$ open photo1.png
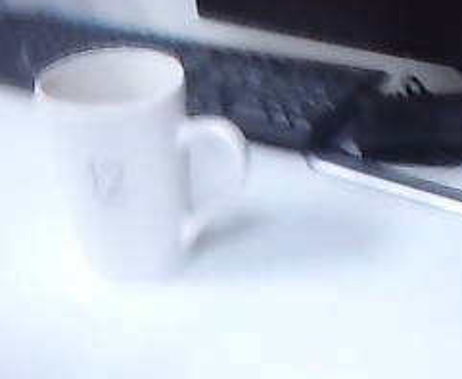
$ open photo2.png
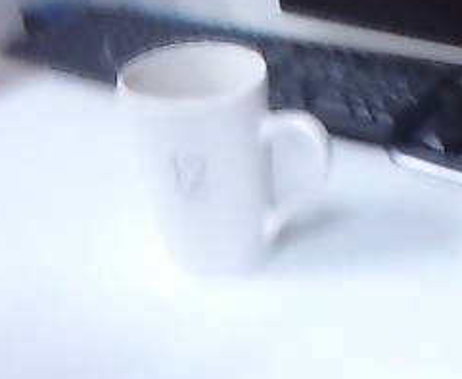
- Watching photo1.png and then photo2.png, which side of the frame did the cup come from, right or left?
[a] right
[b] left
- b
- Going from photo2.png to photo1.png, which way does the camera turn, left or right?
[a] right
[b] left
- a
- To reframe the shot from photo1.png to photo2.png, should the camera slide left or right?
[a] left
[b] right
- a
